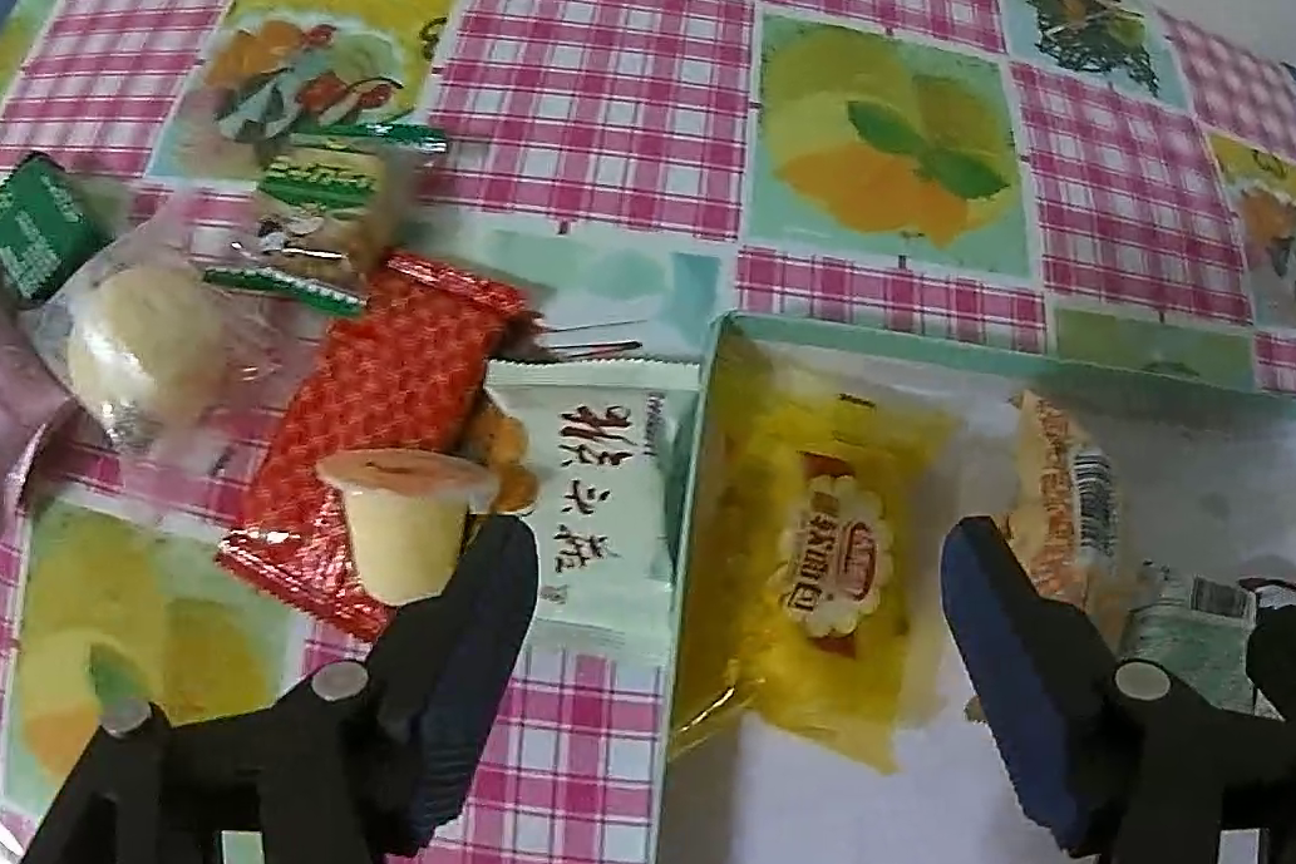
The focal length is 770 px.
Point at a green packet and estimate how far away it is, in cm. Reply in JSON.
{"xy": [330, 203], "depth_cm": 22.5}
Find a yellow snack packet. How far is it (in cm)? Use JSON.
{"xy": [797, 622], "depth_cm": 18.3}
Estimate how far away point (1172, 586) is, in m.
0.213
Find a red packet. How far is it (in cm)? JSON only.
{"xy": [399, 373], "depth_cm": 22.5}
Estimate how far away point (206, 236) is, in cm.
24.2
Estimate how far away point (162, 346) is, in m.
0.183
